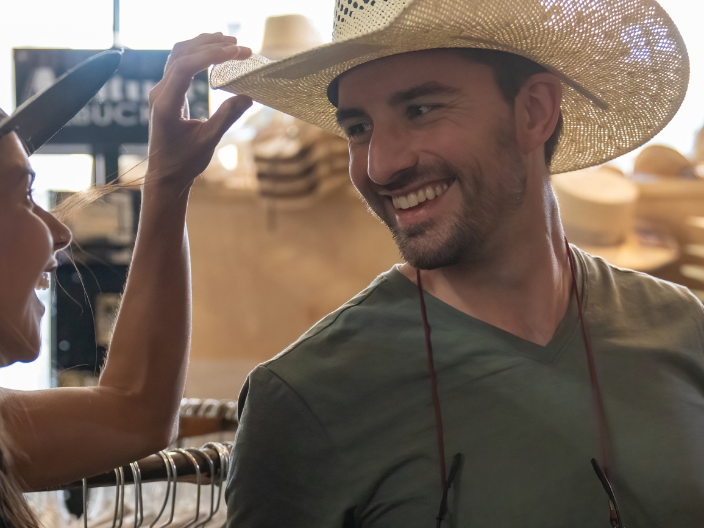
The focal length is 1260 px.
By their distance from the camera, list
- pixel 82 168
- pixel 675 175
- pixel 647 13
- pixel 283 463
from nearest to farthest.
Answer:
pixel 283 463
pixel 647 13
pixel 675 175
pixel 82 168

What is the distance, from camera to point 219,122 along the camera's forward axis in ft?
5.12

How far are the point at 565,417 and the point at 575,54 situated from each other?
49cm

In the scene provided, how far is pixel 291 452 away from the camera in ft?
4.43

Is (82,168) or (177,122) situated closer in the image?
(177,122)

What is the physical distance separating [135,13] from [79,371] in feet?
10.4

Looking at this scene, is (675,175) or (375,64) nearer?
(375,64)

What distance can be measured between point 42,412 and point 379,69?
593 millimetres

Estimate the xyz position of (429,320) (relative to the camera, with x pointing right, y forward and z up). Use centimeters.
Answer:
(9, 146, -7)

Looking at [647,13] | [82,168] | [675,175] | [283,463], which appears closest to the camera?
[283,463]

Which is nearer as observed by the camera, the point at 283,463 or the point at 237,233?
the point at 283,463

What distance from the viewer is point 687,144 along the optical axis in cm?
425

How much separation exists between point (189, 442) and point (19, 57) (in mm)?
935

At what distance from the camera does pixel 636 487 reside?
4.68 ft

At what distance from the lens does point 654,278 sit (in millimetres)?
1627

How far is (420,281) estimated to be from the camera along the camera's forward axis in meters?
1.49

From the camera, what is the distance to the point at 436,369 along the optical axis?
1426mm

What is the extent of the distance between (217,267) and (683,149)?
5.31ft

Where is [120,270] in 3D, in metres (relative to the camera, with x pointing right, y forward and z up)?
(-0.46, 2.51, -0.01)

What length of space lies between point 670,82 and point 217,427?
0.91 meters

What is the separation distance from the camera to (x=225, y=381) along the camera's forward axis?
173 inches

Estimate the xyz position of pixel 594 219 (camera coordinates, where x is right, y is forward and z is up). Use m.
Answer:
(0.67, 3.54, 0.12)

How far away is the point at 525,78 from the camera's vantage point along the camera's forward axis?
1588 millimetres
